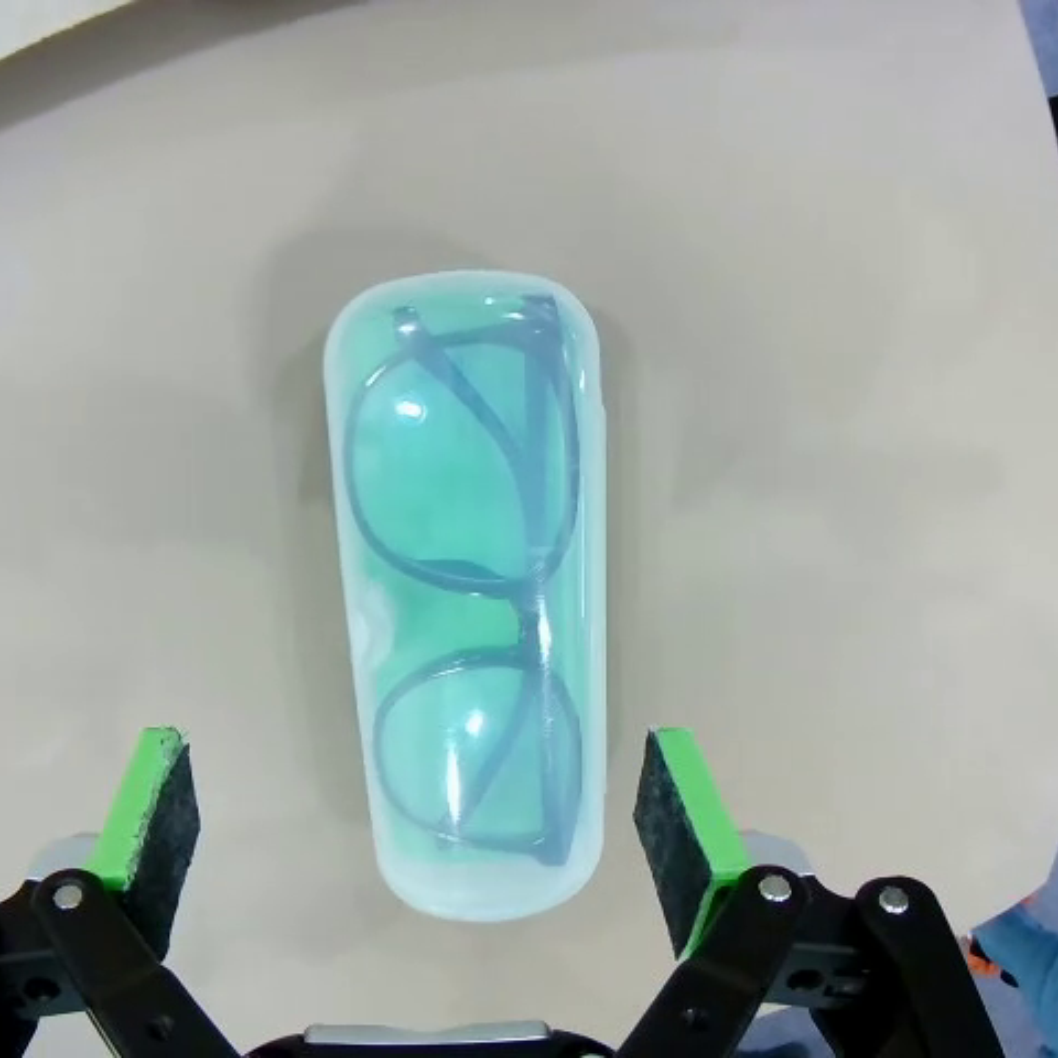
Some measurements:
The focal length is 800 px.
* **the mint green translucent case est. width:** 2.4in.
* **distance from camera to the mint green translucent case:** 7.0in.
